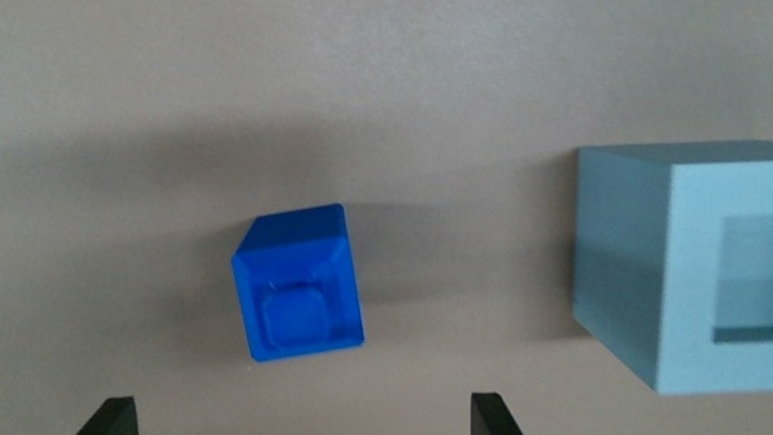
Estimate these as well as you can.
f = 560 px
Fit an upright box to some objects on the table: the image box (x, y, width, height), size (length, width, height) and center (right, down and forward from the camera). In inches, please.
1. blue cube: [232, 204, 133, 158]; [1.9, 1.8, 2.8]; [-1.4, 0.9, 9.7] in

